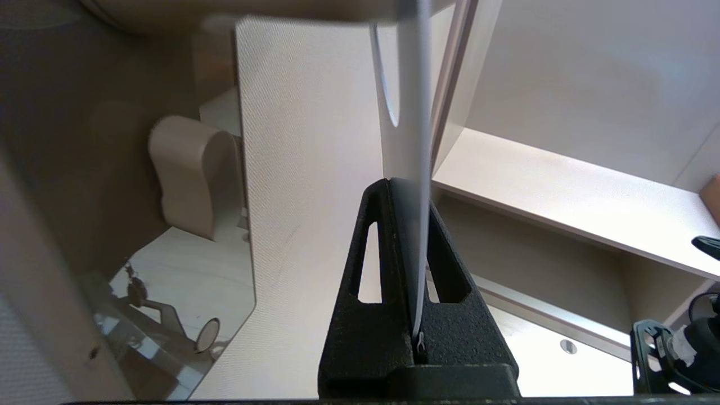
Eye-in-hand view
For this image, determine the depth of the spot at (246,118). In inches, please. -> About 7.8 in from the camera.
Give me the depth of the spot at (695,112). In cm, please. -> The camera is 111.8 cm from the spot at (695,112).
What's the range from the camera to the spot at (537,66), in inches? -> Close to 48.8 in.
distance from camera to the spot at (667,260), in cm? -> Roughly 94.3 cm from the viewpoint.
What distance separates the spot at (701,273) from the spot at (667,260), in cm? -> That's roughly 7.6 cm.
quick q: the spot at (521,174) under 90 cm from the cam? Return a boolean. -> False
